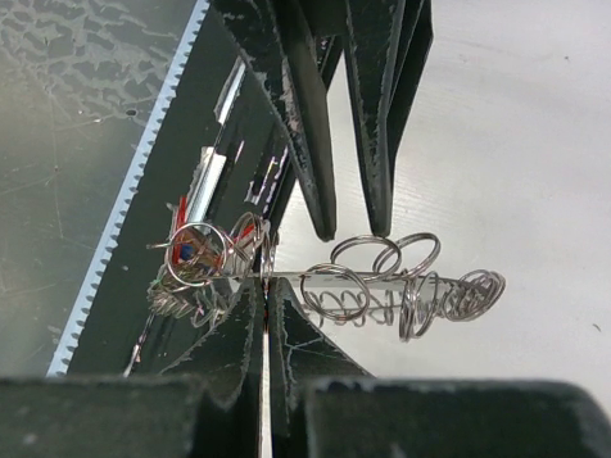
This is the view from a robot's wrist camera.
Q: Along the viewing direction, how far away is the point at (330,64) (cm)? Just the number.
A: 42.9
Q: Along the viewing direction, how far away is the point at (168,55) (cm)? Just the number.
A: 44.2
Q: Along the viewing direction, how far away is the point at (154,288) (cm)? Just the number.
A: 37.3
Q: Along the viewing direction, how far away is the point at (492,187) (cm)? Just the number.
A: 39.9
Q: Along the viewing direction, how far away is the point at (184,51) (cm)? Just the number.
A: 44.1
